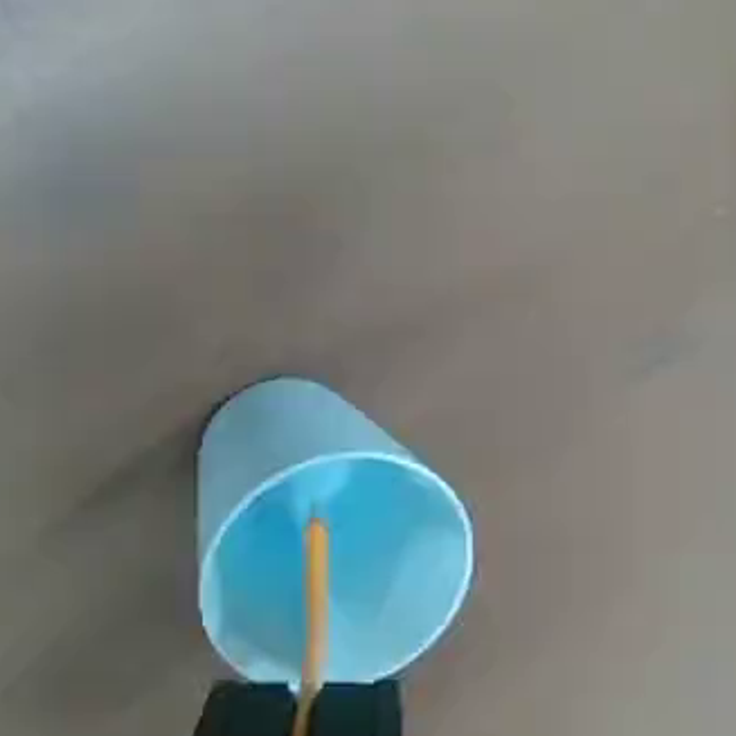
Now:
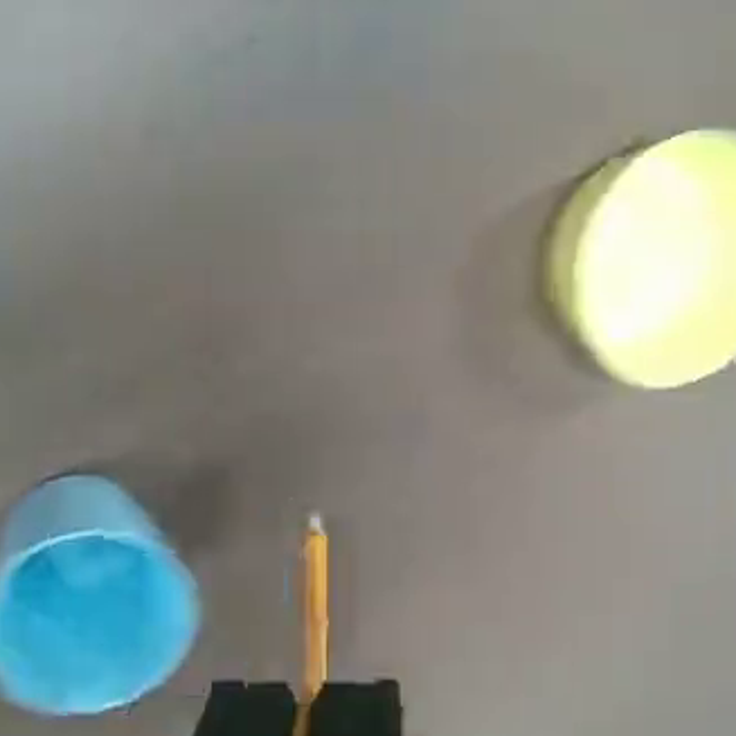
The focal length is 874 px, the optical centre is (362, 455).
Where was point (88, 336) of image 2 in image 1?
[312, 187]
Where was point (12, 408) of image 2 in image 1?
[213, 283]
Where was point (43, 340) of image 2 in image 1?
[256, 191]
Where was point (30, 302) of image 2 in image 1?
[241, 137]
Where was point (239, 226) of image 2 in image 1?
[507, 40]
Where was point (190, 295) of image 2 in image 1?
[440, 135]
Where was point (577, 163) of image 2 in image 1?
out of view
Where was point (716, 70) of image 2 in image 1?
out of view
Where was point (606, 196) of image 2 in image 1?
out of view
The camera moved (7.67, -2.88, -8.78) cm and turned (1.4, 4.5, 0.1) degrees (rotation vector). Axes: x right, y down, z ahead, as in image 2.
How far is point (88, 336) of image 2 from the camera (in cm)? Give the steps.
Same point in image 1: (312, 187)
Lens distortion: small
With the camera's turn undone = (312, 187) rotated by (-1.4, -4.5, -0.1) degrees = (243, 208)
Shift in x = 243 - 88 = 155 px
Pixels from centre = 243 - 362 = -119 px
Depth = (focal length × move right - pixels from centre × move ahead) / shift = (874 × 7.67 - (-119) × (-8.78)) / 155 = (6703.58 - 1044.82) / 155 = 5658.76 / 155 = 36.5 cm
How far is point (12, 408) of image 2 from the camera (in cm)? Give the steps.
Same point in image 1: (213, 283)
Lens distortion: small
With the camera's turn undone = (213, 283) rotated by (-1.4, -4.5, -0.1) degrees = (142, 303)
Shift in x = 142 - 12 = 130 px
Pixels from centre = 142 - 362 = -220 px
Depth = (focal length × move right - pixels from centre × move ahead) / shift = (874 × 7.67 - (-220) × (-8.78)) / 130 = (6703.58 - 1931.6) / 130 = 4771.98 / 130 = 36.7 cm
